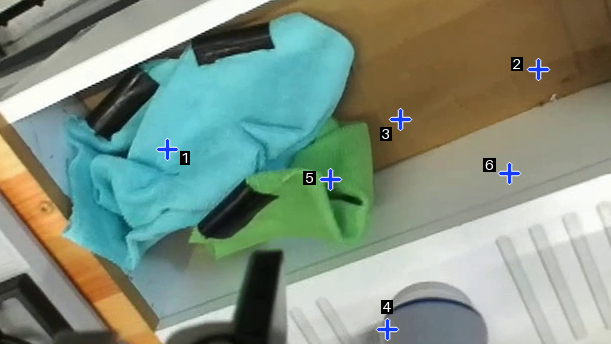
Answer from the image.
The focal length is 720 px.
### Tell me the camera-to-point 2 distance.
43.7 centimetres

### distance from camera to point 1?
44.4 centimetres

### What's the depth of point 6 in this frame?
40.4 centimetres

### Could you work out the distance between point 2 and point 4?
18.5 centimetres

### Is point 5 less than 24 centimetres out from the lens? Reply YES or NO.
NO

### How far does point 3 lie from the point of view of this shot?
46.3 centimetres

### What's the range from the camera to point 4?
40.0 centimetres

